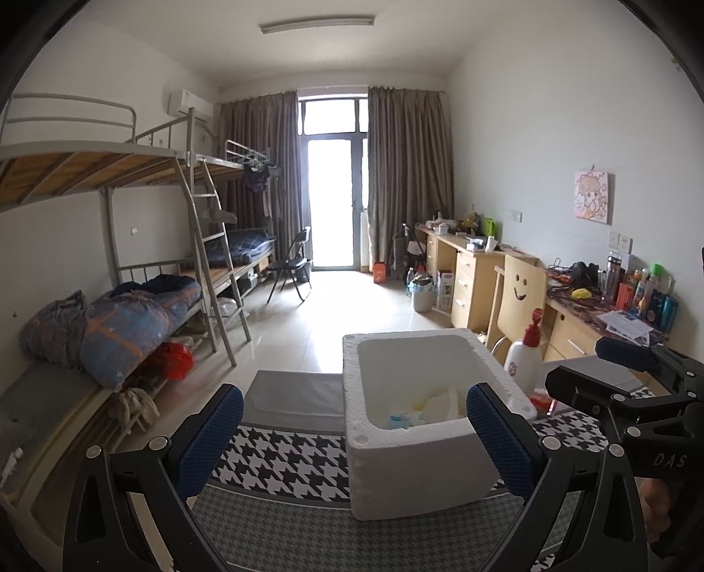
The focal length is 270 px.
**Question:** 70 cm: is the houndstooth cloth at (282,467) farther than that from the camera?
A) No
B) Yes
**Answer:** A) No

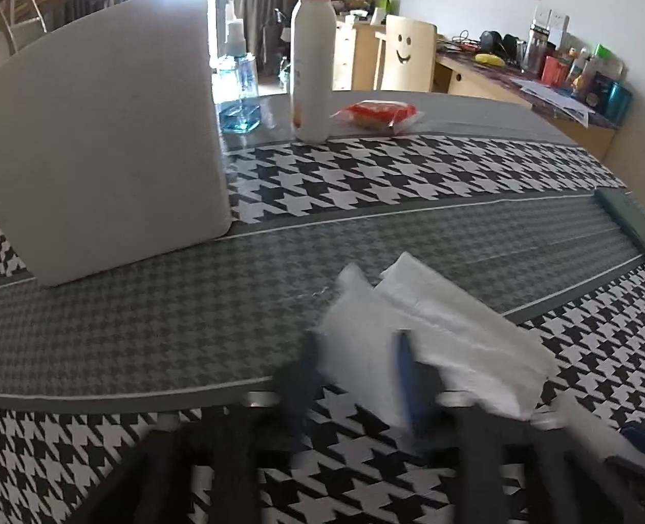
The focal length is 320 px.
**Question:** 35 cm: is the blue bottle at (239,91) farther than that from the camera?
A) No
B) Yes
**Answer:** A) No

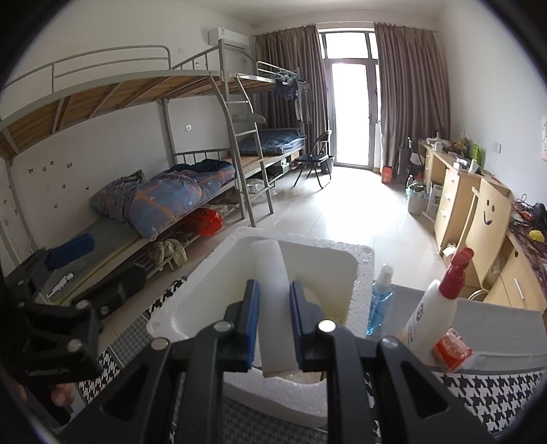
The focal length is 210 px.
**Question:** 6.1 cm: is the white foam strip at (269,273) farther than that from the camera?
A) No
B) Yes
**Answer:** B) Yes

